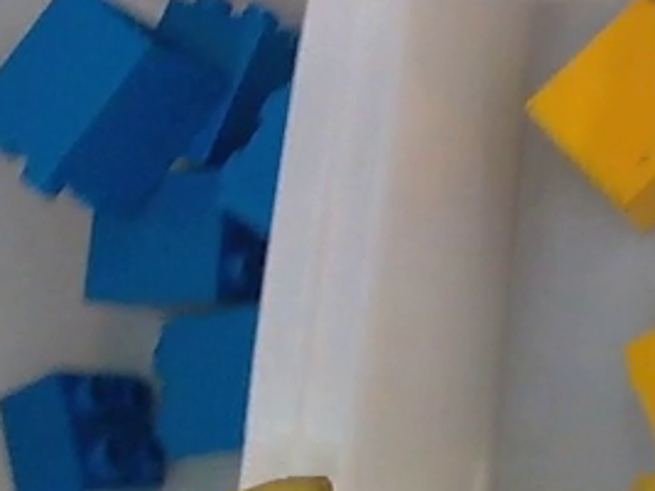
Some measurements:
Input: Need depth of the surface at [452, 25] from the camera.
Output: 7.4 inches.
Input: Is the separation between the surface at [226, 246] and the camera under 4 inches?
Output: No.
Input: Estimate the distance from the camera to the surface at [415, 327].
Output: 7.1 inches.
